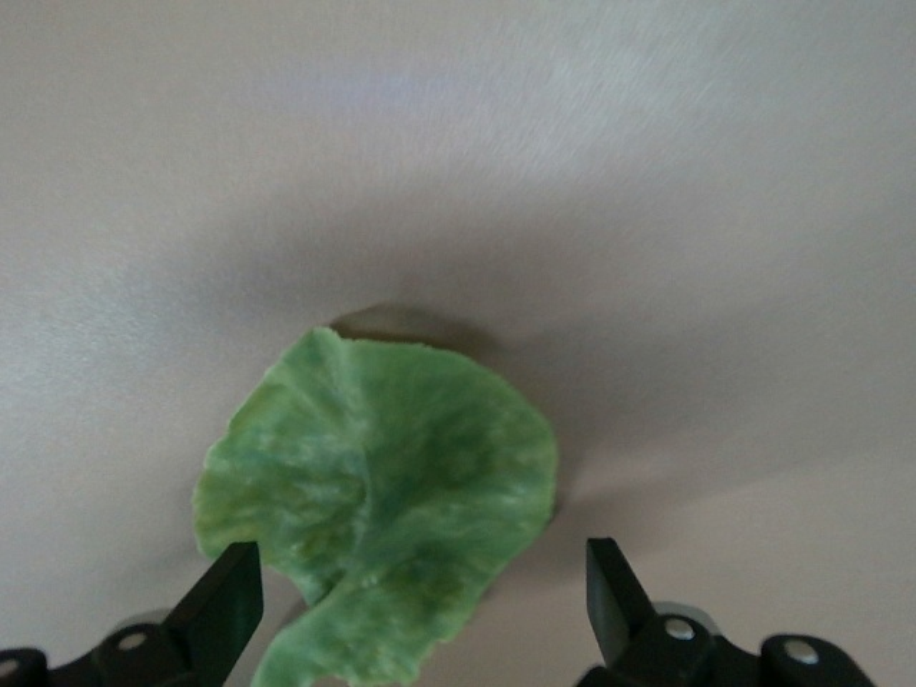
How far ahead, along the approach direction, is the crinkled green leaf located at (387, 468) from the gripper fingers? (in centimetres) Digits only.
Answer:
1.4
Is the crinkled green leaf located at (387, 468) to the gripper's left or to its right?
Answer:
left
